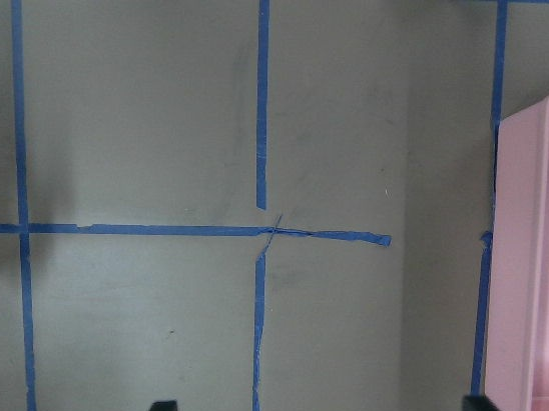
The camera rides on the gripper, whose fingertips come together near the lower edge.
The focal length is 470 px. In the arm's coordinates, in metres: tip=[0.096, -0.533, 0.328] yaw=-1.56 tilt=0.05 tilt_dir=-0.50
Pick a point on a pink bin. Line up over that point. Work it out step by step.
Pink bin: at (544, 339)
Going straight down, the gripper lands at: (289, 278)
Gap right in the picture ≈ 0.271 m
Gap up in the picture ≈ -0.074 m
Picture right, in the arm's axes = (cos(yaw), sin(yaw)) = (cos(-1.56), sin(-1.56)) = (0.011, -1.000)
Picture up, in the arm's axes = (-sin(yaw), cos(yaw)) = (1.000, 0.011)
Move = gap right × picture right + gap up × picture up = 0.271 × (0.011, -1.000) + (-0.074) × (1.000, 0.011) = (-0.071, -0.272) m
New position = tip + move = (0.096, -0.533) + (-0.071, -0.272) = (0.025, -0.805) m
Length of the move = √((-0.071)² + (-0.272)²) = 0.281 m
Lined up before moving (within 0.02 m)? 0.281 ≥ 0.02, so no
